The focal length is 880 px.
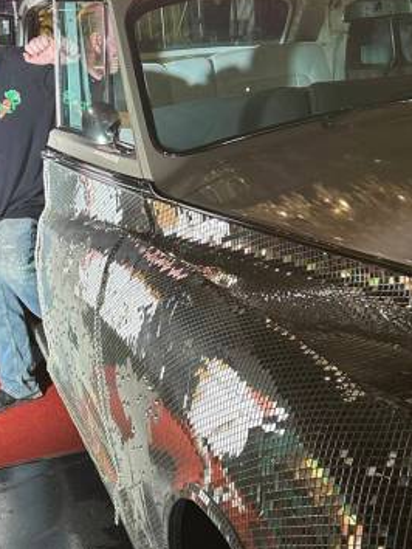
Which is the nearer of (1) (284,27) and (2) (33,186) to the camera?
(1) (284,27)

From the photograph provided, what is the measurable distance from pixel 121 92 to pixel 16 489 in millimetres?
1651

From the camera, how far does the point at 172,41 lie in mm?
2878

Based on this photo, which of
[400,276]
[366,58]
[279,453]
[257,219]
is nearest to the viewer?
[279,453]

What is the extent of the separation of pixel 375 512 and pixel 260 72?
7.19 ft

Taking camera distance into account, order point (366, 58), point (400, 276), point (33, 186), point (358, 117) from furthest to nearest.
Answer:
point (33, 186)
point (366, 58)
point (358, 117)
point (400, 276)

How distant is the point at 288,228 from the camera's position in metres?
2.04

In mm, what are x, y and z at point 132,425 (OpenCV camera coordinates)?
(-169, 348, 2006)

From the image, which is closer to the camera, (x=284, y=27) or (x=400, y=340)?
(x=400, y=340)

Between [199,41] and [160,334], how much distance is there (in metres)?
1.45

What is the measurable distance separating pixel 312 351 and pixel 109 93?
1.48m

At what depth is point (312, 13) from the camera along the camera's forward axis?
3.07 metres

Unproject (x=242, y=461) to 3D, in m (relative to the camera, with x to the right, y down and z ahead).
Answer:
(0.06, 0.31, 1.44)

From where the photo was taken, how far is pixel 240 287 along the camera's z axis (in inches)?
73.4

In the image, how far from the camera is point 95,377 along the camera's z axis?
2310 mm

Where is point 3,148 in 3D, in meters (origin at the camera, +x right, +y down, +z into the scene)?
(-0.86, -0.54, 3.78)

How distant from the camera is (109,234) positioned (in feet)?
8.22

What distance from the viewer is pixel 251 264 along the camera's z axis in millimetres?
1973

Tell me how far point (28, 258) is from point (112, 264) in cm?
163

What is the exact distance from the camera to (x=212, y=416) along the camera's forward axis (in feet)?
5.15

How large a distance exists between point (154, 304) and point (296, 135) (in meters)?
0.76

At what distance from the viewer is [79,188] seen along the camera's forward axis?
2899 millimetres

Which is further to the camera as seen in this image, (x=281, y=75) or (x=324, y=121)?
(x=281, y=75)
